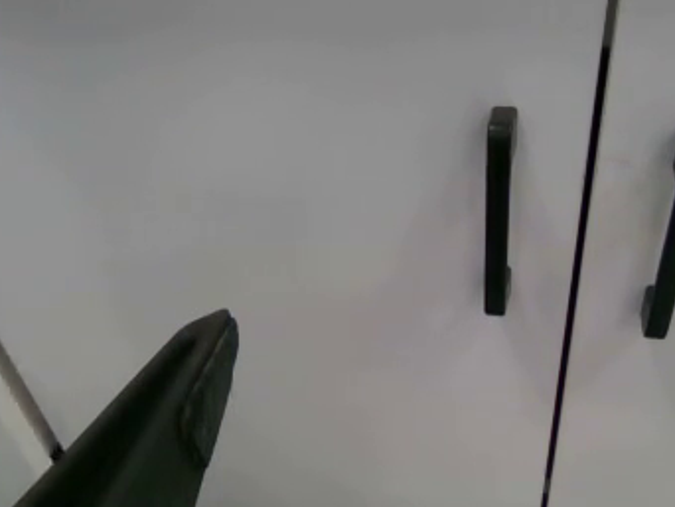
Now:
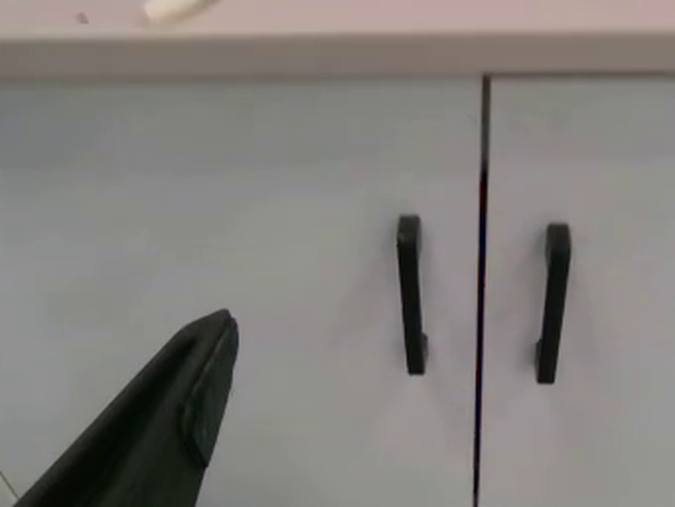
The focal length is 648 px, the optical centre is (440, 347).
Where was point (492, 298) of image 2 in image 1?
[597, 226]
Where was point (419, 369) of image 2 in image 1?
[499, 309]
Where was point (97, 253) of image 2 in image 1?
[136, 145]
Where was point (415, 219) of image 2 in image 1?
[511, 114]
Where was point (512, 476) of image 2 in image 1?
[594, 453]
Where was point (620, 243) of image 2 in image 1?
out of view
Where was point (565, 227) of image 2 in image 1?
out of view
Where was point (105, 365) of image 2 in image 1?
[142, 285]
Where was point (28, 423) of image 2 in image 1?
[61, 347]
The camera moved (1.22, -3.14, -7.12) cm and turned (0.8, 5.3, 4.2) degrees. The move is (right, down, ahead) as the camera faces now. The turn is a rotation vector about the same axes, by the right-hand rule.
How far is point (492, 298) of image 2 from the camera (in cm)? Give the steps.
Same point in image 1: (597, 226)
Lens distortion: small
Corrected for the turn = (597, 226) rotated by (-0.8, -5.3, -4.2) degrees = (526, 229)
Disparity in y = 229 - 298 = -69 px
Pixels from centre = 229 - 347 = -118 px
Depth = (focal length × move down - pixels from centre × move ahead) / disparity = (648 × (-3.14) - (-118) × (-7.12)) / (-69) = (-2034.72 - 840.16) / (-69) = -2874.88 / (-69) = 41.7 cm
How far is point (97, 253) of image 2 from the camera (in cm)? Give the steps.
Same point in image 1: (136, 145)
Lens distortion: small
Corrected for the turn = (136, 145) rotated by (-0.8, -5.3, -4.2) degrees = (46, 171)
Disparity in y = 171 - 253 = -82 px
Pixels from centre = 171 - 347 = -176 px
Depth = (focal length × move down - pixels from centre × move ahead) / disparity = (648 × (-3.14) - (-176) × (-7.12)) / (-82) = (-2034.72 - 1253.12) / (-82) = -3287.84 / (-82) = 40.1 cm
